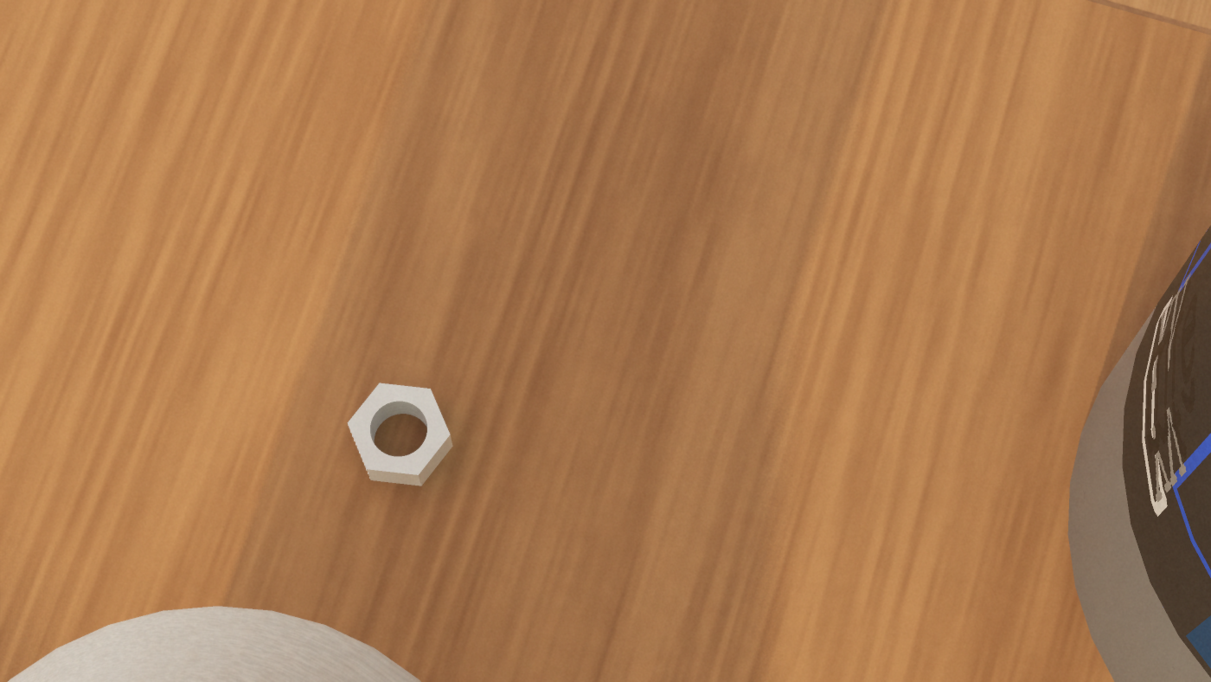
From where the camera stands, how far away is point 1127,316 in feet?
1.220

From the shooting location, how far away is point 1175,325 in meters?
0.300

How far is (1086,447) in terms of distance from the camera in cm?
35.6

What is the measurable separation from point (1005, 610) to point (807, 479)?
0.034 m

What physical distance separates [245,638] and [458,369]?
0.135 meters

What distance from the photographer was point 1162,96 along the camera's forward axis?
0.382 meters

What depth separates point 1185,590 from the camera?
307mm

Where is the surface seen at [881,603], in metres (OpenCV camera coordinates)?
(0.039, 0.037, 0.359)

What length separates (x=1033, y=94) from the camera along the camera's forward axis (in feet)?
1.253

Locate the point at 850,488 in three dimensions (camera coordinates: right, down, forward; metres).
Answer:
(0.035, 0.021, 0.364)

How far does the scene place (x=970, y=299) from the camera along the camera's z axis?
14.66 inches

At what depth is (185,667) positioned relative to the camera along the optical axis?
228mm

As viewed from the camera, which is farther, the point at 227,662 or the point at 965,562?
the point at 965,562

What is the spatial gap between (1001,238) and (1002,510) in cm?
4.1

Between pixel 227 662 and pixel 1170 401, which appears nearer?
pixel 227 662

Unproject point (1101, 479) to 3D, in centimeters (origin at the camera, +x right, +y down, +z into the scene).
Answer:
(6.7, 1.9, 33.9)

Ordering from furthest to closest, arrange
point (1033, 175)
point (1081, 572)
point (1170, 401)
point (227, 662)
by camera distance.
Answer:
point (1033, 175)
point (1081, 572)
point (1170, 401)
point (227, 662)

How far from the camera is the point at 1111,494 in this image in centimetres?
33.1

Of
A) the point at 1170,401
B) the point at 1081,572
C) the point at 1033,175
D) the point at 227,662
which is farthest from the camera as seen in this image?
the point at 1033,175

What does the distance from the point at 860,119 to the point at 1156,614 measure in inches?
3.74

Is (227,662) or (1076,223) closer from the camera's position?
(227,662)

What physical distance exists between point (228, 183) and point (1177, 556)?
0.154 m
